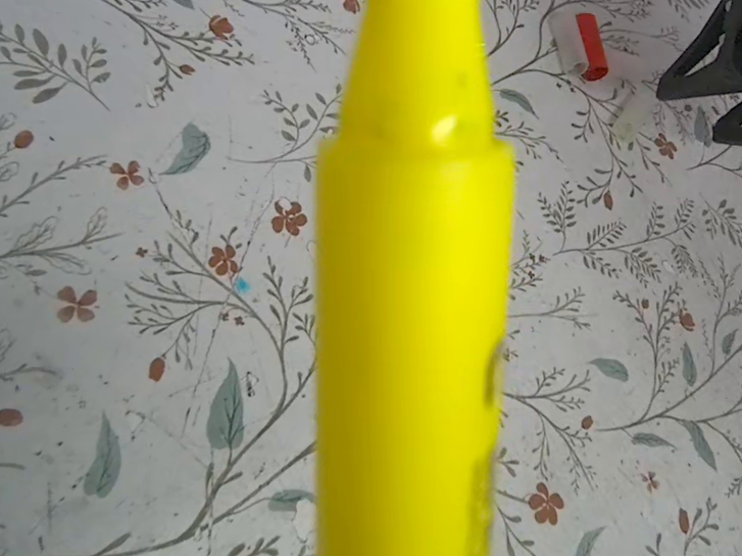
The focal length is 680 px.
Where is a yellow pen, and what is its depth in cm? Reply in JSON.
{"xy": [411, 187], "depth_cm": 4.9}
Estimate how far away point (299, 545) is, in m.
0.257
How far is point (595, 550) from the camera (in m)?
0.318
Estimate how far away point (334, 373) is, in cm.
5.3
